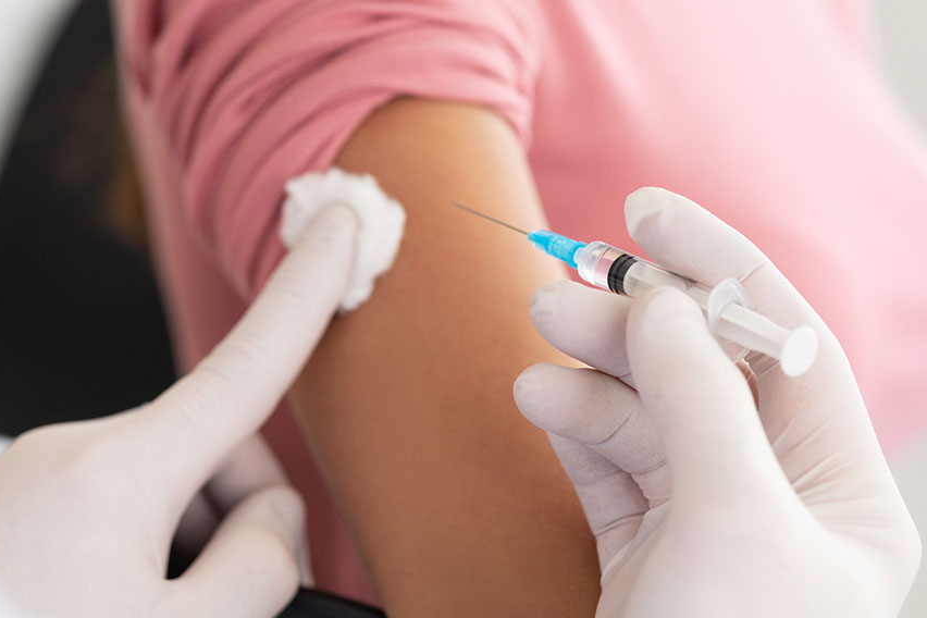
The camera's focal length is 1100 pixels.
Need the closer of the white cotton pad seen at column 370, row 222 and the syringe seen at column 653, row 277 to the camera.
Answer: the syringe
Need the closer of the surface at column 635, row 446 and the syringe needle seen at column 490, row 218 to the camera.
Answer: the surface at column 635, row 446
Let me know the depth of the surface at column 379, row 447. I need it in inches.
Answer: 12.8 in
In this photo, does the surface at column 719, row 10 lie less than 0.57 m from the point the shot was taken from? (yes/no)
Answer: yes
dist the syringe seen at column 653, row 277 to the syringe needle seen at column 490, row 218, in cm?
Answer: 6.8 cm
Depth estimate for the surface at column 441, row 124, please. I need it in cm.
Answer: 33.3 cm
